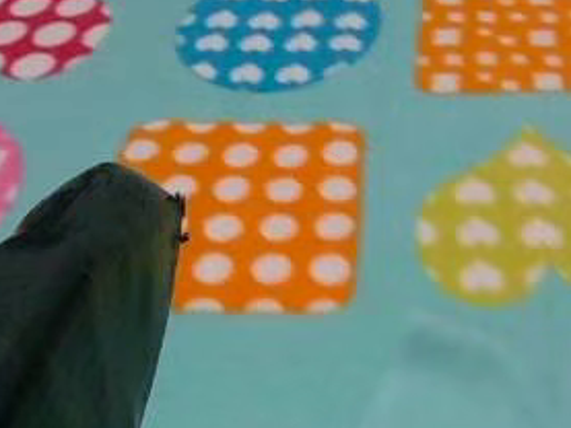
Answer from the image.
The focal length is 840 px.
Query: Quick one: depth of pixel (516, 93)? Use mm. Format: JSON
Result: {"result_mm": 485}
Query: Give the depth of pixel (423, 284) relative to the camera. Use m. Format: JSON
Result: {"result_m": 0.391}
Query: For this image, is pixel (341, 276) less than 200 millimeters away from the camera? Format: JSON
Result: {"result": false}
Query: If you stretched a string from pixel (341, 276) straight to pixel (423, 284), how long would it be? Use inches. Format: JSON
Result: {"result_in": 1.5}
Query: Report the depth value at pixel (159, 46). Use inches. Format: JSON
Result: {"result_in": 21.7}
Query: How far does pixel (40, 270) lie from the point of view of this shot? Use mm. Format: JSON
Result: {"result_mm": 75}
